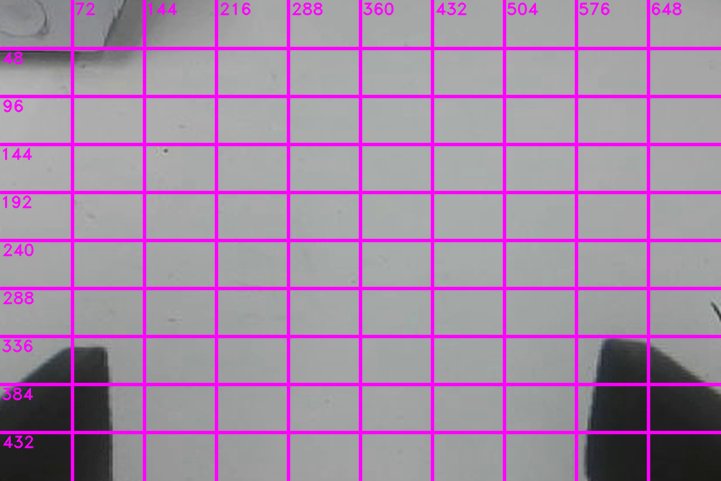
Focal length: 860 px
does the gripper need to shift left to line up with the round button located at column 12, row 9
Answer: Yep
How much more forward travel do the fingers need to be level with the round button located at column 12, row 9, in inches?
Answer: 15.6 inches from the fingertips.
